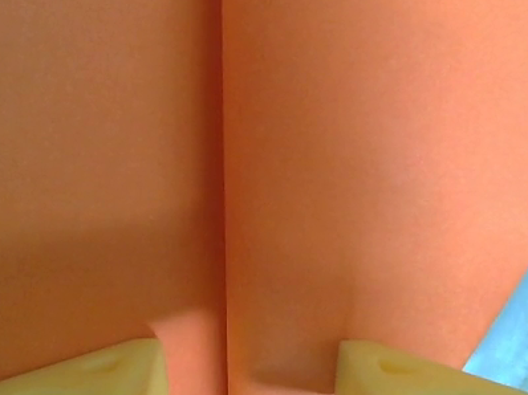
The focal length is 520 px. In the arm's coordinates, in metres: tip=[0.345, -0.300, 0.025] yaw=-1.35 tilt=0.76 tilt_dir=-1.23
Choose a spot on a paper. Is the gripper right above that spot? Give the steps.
Paper: pixel (360, 117)
Where the gripper would land: (233, 351)
Offset right in the picture ~ 0.022 m
Offset up in the picture ~ 0.042 m
Picture right, in the arm's axes = (cos(yaw), sin(yaw)) = (cos(-1.35), sin(-1.35)) = (0.219, -0.976)
Picture up, in the arm's axes = (-sin(yaw), cos(yaw)) = (0.976, 0.219)
Move = offset right * picture right + offset up * picture up = 0.022 * (0.219, -0.976) + 0.042 * (0.976, 0.219) = (0.046, -0.012) m
Target = tip + move = (0.345, -0.300) + (0.046, -0.012) = (0.391, -0.312) m
Distance to move = sqrt(0.046**2 + (-0.012)**2) = 0.048 m
Lined up (within 0.02 m)? 0.048 >= 0.02, so no
